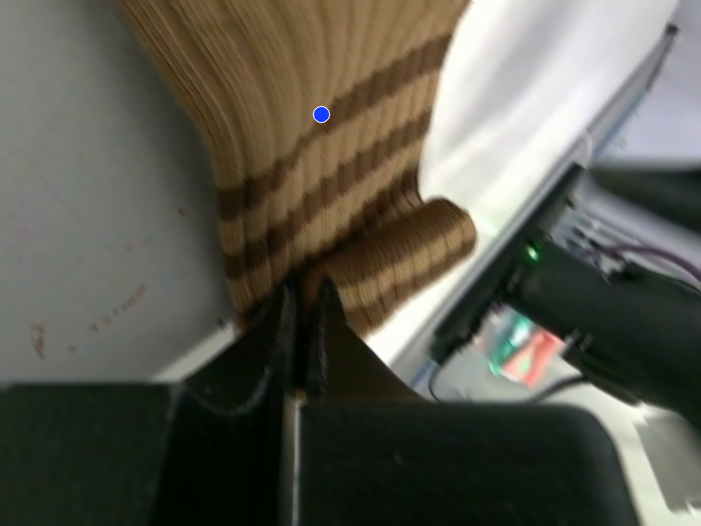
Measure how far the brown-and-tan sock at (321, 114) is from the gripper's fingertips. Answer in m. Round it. 0.06m
